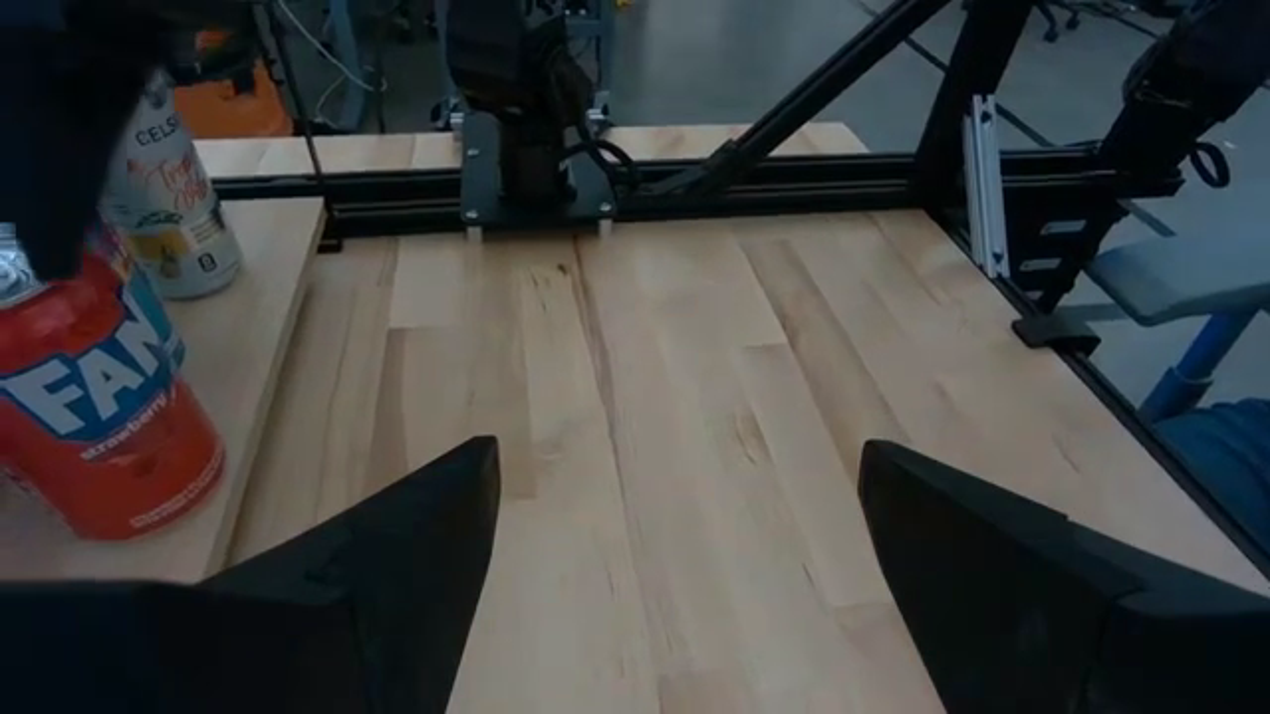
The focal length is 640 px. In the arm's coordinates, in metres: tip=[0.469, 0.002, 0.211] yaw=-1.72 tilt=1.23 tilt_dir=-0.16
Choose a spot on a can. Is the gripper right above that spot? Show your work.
Can: at (112, 447)
Where the gripper would land: below the image
Error right in the image ≈ -0.207 m
Error up in the image ≈ 0.091 m
Image right, in the arm's axes = (cos(yaw), sin(yaw)) = (cos(-1.72), sin(-1.72)) = (-0.149, -0.989)
Image up, in the arm's axes = (-sin(yaw), cos(yaw)) = (0.989, -0.149)
Move = error right × image right + error up × image up = -0.207 × (-0.149, -0.989) + 0.091 × (0.989, -0.149) = (0.121, 0.191) m
Target = tip + move = (0.469, 0.002) + (0.121, 0.191) = (0.590, 0.193) m
Length of the move = √(0.121² + 0.191²) = 0.226 m
Lined up (within 0.02 m)? 0.226 ≥ 0.02, so no
